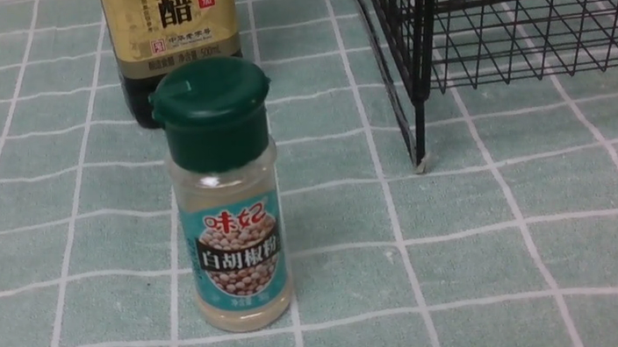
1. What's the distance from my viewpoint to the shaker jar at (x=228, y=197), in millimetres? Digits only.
266
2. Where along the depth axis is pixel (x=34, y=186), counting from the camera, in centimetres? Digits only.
38.4
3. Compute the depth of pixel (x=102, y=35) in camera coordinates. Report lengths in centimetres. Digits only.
50.1
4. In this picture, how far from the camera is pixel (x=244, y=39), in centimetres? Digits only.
48.1
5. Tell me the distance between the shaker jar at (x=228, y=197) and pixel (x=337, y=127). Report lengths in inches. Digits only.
5.8
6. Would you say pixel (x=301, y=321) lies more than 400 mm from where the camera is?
Nope
